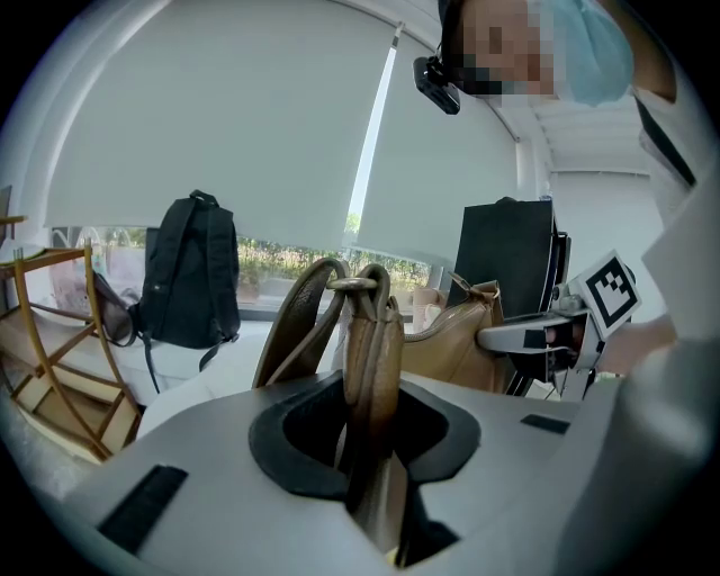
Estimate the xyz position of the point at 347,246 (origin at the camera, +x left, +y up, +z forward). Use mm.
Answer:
(67, 184, 774)

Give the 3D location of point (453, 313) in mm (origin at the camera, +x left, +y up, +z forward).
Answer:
(-103, -30, 174)

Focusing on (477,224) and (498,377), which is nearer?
(498,377)

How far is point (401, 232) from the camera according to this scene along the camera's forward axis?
80.6 cm

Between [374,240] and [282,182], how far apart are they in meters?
0.457

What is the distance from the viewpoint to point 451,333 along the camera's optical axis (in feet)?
0.527

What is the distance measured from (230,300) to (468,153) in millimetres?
1622

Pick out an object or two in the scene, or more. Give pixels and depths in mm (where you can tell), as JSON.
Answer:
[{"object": "bunched strap", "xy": [366, 339], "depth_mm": 84}, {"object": "black backpack", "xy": [189, 276]}]

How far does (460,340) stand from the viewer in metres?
0.162

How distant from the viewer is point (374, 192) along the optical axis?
709 millimetres

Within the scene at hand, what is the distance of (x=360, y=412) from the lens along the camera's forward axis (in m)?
0.076

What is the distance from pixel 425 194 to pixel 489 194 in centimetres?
79.9

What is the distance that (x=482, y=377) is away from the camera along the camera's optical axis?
16.3cm

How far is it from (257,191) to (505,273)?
971mm

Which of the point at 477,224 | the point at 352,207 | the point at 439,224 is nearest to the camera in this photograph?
the point at 477,224

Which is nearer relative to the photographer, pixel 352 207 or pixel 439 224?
pixel 352 207

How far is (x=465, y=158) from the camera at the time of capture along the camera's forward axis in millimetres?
899

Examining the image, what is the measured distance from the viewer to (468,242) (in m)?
0.632
